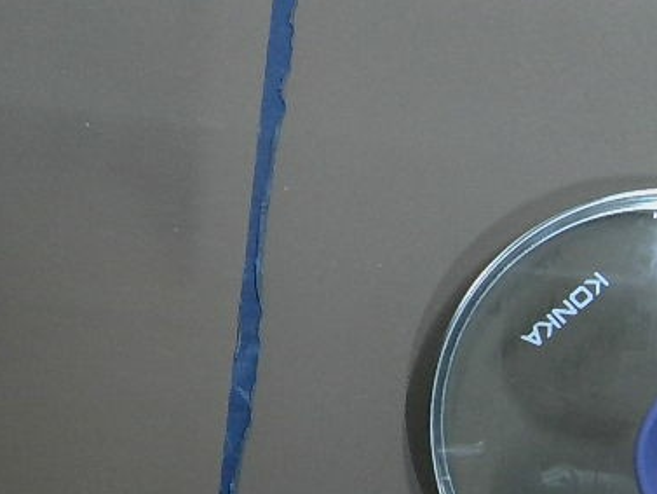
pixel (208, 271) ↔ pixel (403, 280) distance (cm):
7.4
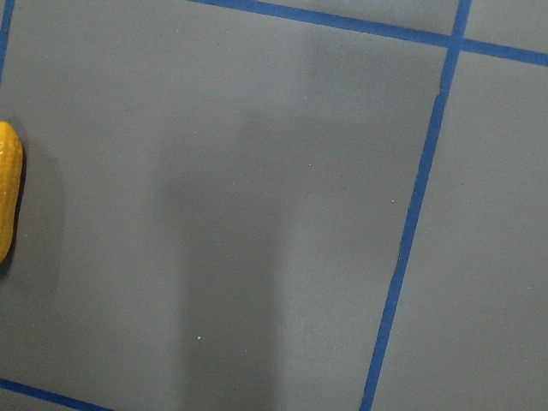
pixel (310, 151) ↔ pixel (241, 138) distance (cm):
6.3
